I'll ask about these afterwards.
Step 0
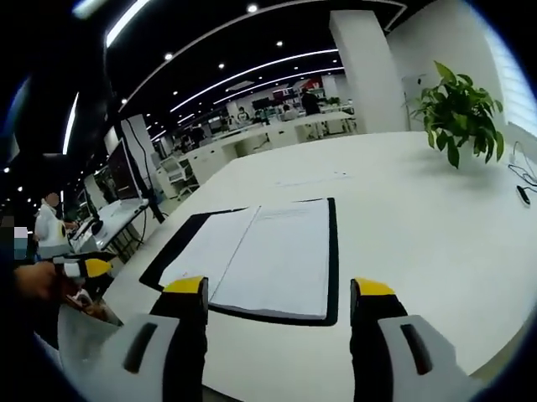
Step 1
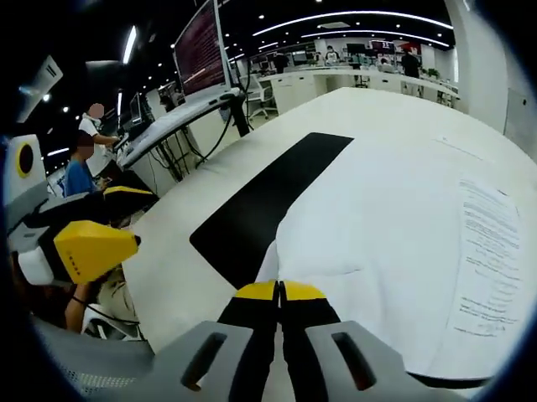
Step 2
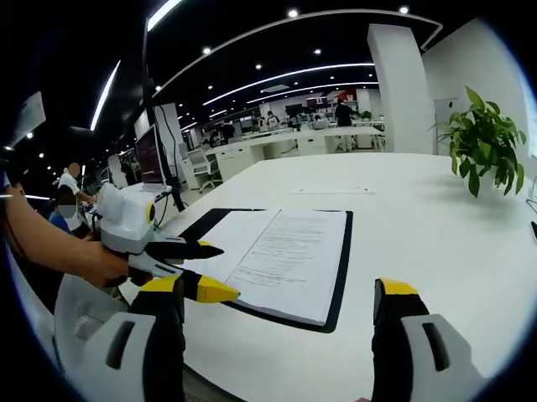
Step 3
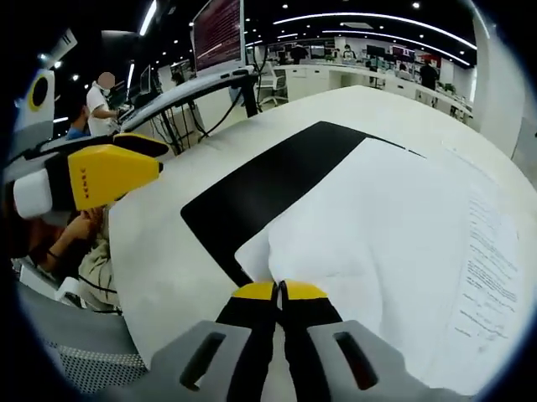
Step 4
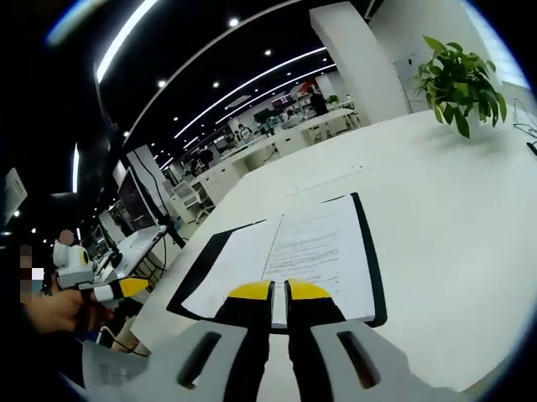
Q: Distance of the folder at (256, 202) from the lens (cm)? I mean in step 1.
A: Approx. 23.2 centimeters.
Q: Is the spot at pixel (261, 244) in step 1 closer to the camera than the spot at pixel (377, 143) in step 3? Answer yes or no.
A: Yes.
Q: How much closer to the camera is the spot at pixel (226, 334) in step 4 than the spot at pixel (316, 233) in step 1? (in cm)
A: 12.0 centimeters.
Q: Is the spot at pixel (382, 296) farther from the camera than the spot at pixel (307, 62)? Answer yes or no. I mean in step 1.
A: No.
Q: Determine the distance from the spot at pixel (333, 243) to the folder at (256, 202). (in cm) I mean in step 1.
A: Approx. 11.6 centimeters.
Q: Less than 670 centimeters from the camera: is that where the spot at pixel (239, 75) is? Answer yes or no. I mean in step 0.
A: Yes.
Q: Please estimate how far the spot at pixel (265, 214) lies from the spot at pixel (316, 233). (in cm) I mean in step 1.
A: Approx. 7.0 centimeters.
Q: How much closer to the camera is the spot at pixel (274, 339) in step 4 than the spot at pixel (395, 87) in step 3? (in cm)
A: 114.4 centimeters.
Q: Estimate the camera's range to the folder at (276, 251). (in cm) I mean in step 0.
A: Approx. 32.2 centimeters.
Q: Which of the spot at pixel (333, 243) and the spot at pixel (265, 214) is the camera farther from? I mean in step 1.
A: The spot at pixel (265, 214).
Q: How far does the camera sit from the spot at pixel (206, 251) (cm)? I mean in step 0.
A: Approx. 38.7 centimeters.
